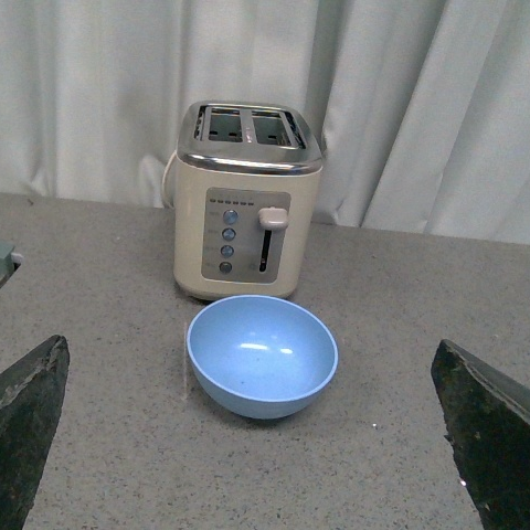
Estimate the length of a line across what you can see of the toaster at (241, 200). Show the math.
Physical size ≈ 14.5 cm
Opposite edges: (174, 200), (314, 201)
Apparent size = √((314 − 174)² + (201 − 200)²) = 140 px
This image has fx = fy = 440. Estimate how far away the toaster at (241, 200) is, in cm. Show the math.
Depth = focal length × physical size ÷ apparent size = 440 × 14.5 ÷ 140 = 45.6 cm
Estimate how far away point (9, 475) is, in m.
0.076
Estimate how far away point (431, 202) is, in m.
0.674
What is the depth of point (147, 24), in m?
0.598
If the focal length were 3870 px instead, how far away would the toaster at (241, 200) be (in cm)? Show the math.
Depth = focal length × physical size ÷ apparent size = 3870 × 14.5 ÷ 140 = 400.8 cm
